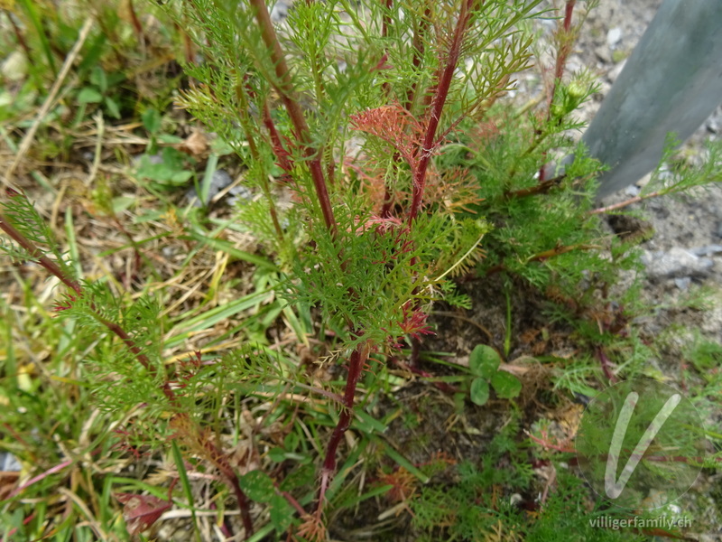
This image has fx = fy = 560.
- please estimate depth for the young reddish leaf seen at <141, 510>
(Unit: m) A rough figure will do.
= 0.26
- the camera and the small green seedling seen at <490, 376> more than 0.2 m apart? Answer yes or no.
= Yes.
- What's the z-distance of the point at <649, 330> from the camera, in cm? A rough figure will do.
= 32
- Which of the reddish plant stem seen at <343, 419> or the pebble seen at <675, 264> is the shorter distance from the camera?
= reddish plant stem
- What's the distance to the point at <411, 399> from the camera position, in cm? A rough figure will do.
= 31
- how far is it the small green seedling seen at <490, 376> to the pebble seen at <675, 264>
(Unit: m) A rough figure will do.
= 0.14
